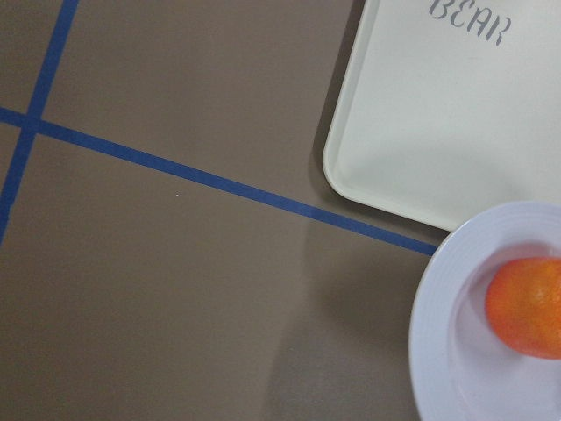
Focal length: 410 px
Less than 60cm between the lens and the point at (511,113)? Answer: yes
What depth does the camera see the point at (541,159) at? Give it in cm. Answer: 39.8cm
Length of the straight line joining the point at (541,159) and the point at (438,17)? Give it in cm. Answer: 17.0cm
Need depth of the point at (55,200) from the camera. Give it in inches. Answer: 11.8in
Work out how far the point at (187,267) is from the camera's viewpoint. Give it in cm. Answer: 32.3cm
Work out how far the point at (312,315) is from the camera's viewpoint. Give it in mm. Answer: 346mm
